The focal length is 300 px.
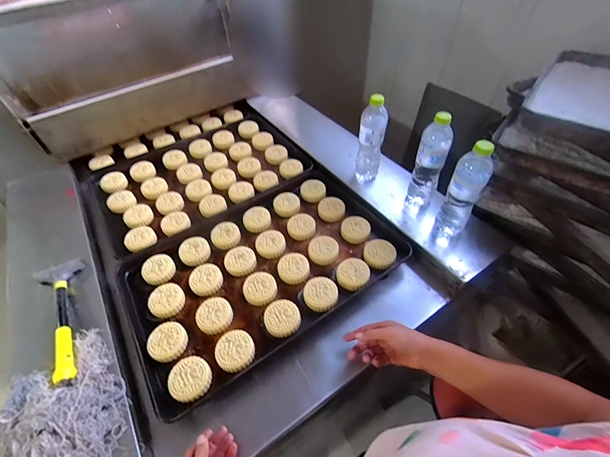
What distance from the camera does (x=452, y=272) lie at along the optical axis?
25.65 inches

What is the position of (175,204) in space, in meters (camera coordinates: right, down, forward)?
(-0.365, -0.069, 0.851)

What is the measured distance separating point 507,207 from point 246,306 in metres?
0.718

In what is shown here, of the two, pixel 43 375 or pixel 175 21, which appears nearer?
pixel 43 375

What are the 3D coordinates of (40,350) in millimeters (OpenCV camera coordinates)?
(-575, 264, 654)

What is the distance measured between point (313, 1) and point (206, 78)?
2.554 ft

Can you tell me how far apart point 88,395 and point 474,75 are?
145.8cm

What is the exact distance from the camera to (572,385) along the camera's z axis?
38.0cm

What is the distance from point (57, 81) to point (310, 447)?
146.4 centimetres

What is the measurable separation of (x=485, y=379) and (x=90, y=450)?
598mm

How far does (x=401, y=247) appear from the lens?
715 mm

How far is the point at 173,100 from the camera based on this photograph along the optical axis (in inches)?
39.26

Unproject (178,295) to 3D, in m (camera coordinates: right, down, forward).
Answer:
(-0.278, 0.148, 0.660)

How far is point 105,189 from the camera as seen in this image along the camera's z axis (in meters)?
0.916

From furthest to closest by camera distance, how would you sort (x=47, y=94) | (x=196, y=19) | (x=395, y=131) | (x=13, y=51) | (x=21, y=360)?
(x=395, y=131) > (x=196, y=19) > (x=47, y=94) > (x=13, y=51) > (x=21, y=360)

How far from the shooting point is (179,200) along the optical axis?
2.825 feet

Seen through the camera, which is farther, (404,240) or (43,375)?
(404,240)

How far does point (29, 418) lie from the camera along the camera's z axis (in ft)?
1.513

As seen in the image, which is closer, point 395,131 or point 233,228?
point 233,228

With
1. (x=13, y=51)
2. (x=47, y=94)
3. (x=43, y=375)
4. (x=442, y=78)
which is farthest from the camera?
(x=442, y=78)

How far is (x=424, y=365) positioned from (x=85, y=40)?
45.00 inches

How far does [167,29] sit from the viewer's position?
910mm

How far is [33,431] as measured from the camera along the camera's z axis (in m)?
0.448
